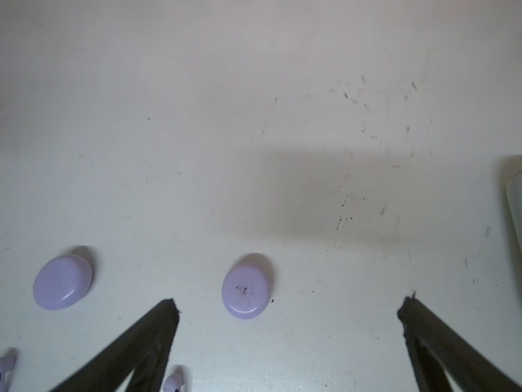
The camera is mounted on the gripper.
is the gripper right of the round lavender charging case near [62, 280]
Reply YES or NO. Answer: YES.
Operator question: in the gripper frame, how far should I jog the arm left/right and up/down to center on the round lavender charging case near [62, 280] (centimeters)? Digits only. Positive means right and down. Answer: (-22.1, 9.4)
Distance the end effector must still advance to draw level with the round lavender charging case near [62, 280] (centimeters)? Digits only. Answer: 10.0
